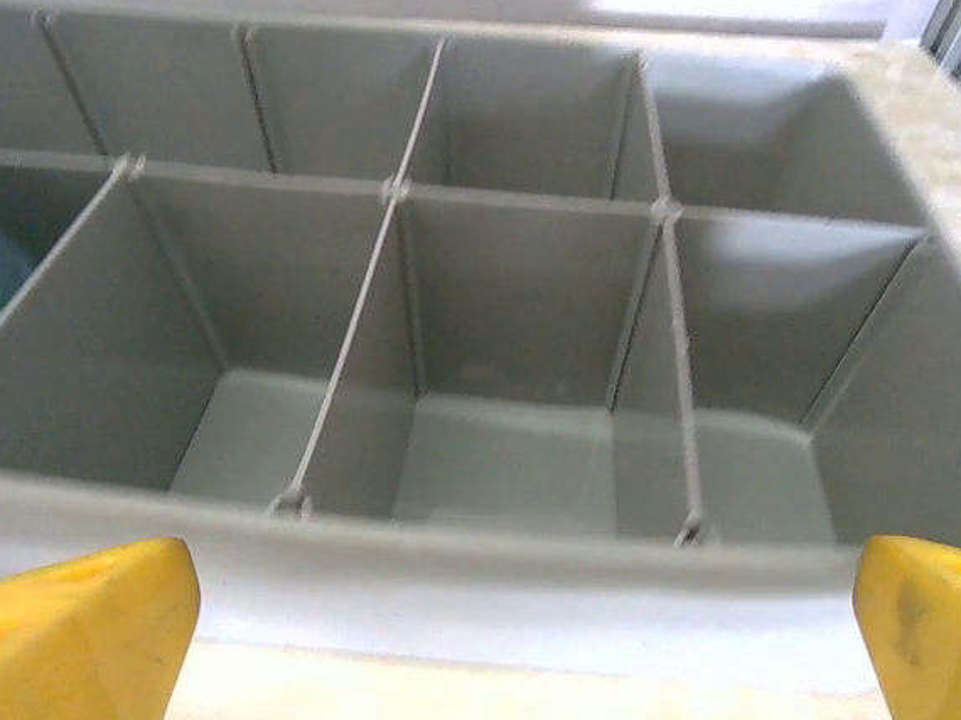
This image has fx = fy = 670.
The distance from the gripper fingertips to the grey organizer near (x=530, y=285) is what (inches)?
3.2 in
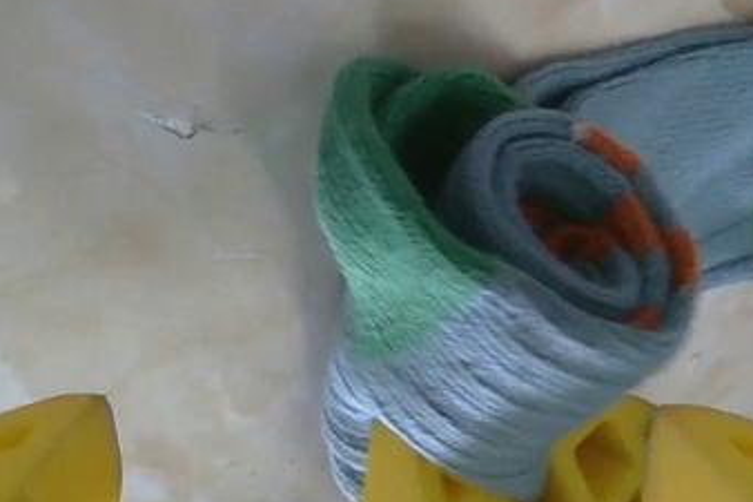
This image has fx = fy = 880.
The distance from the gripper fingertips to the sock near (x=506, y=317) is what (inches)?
1.0 in
